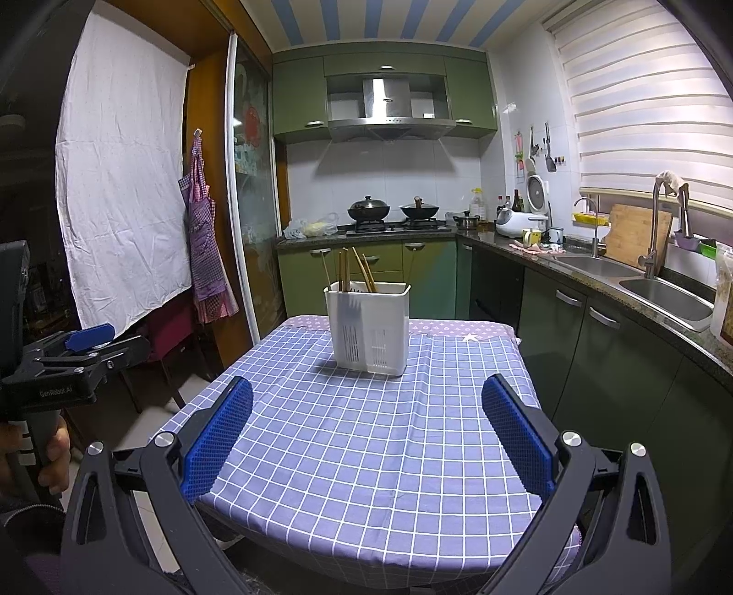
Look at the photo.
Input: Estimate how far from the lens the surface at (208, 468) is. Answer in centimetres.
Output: 7.0cm
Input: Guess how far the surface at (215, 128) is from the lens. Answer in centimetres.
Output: 114.0cm
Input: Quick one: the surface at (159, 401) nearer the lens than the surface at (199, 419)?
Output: no
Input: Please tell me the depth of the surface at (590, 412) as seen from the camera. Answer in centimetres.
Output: 62.7cm
